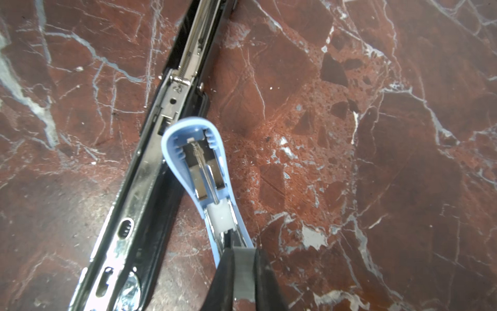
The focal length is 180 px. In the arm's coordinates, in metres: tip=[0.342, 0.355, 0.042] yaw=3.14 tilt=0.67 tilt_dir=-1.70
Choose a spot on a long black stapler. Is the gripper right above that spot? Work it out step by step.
Long black stapler: pixel (150, 166)
Going straight down, the gripper lands at: (240, 256)
Error right in the picture ≈ -0.051 m
Error up in the picture ≈ 0.046 m
Picture right, in the arm's axes = (cos(yaw), sin(yaw)) = (cos(3.14), sin(3.14)) = (-1.000, 0.002)
Picture up, in the arm's axes = (-sin(yaw), cos(yaw)) = (-0.002, -1.000)
Move = error right · picture right + error up · picture up = -0.051 · (-1.000, 0.002) + 0.046 · (-0.002, -1.000) = (0.051, -0.046) m
Goal = tip + move = (0.342, 0.355) + (0.051, -0.046) = (0.393, 0.309) m
Distance to move = √(0.051² + (-0.046)²) = 0.069 m
Lined up (within 0.02 m)? 0.069 ≥ 0.02, so no
